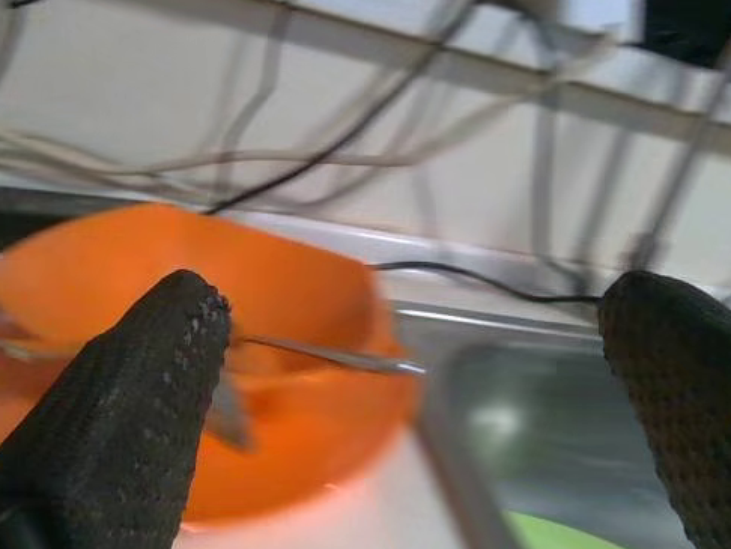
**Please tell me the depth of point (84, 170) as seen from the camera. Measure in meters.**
0.463 m or so.

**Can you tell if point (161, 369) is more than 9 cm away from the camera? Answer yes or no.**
no

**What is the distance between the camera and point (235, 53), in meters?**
Around 0.467 m.

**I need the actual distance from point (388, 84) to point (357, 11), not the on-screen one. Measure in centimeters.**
Just about 6.8 cm.

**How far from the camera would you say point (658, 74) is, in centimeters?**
I'd estimate 51.6 cm.

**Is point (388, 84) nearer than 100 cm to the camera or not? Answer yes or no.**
yes

